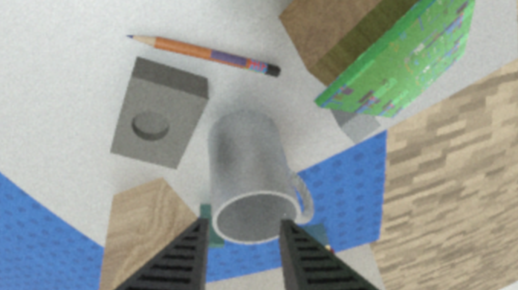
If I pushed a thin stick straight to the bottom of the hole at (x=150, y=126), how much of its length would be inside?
1 centimeter

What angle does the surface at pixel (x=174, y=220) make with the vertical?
24 degrees

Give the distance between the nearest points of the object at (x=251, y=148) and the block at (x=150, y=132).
2 centimeters

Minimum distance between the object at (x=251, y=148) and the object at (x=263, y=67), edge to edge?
4 centimeters

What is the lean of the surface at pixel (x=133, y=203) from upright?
0 degrees

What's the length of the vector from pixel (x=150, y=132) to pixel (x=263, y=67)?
11 centimeters

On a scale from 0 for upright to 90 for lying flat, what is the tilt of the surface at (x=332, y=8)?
0 degrees

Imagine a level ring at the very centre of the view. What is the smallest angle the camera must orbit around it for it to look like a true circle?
43 degrees

